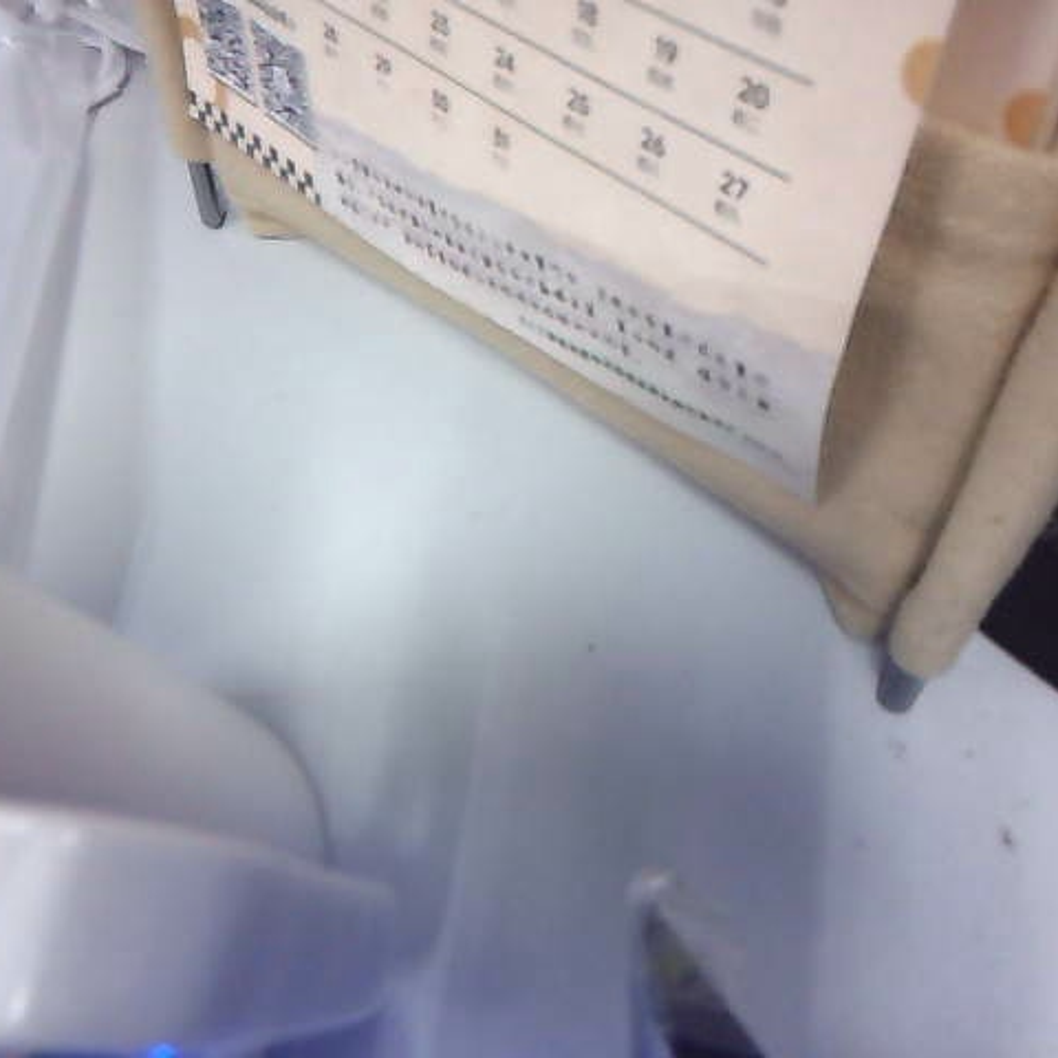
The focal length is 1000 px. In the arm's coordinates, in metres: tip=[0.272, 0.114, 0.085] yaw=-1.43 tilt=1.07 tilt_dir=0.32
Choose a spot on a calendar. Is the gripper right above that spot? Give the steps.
Calendar: pixel (649, 186)
Going straight down, the gripper lands at: (588, 972)
Error right in the image ≈ 0.027 m
Error up in the image ≈ 0.084 m
Image right, in the arm's axes = (cos(yaw), sin(yaw)) = (cos(-1.43), sin(-1.43)) = (0.140, -0.990)
Image up, in the arm's axes = (-sin(yaw), cos(yaw)) = (0.990, 0.140)
Move = error right · image right + error up · image up = 0.027 · (0.140, -0.990) + 0.084 · (0.990, 0.140) = (0.087, -0.015) m
Goal = tip + move = (0.272, 0.114) + (0.087, -0.015) = (0.359, 0.099) m
Distance to move = √(0.087² + (-0.015)²) = 0.088 m
Lined up (within 0.02 m)? 0.088 ≥ 0.02, so no
